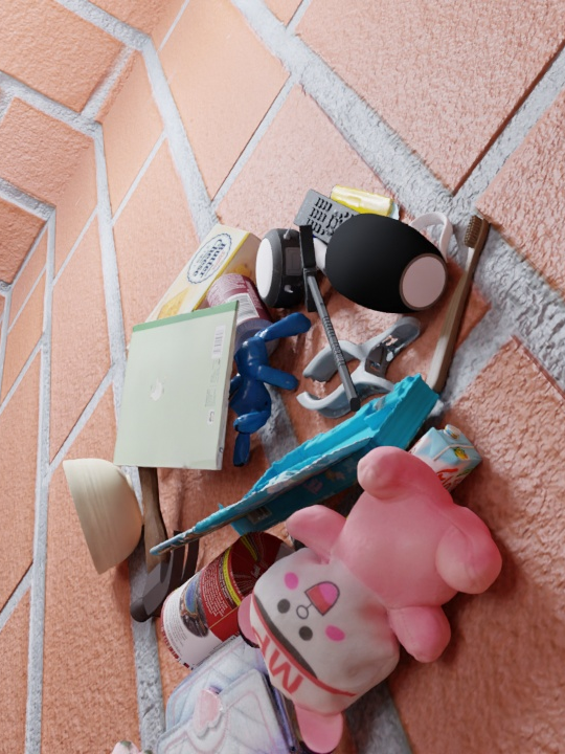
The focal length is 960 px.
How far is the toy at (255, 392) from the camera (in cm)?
102.9
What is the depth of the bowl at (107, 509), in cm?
121.2
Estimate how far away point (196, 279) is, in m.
1.198
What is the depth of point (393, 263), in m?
0.826
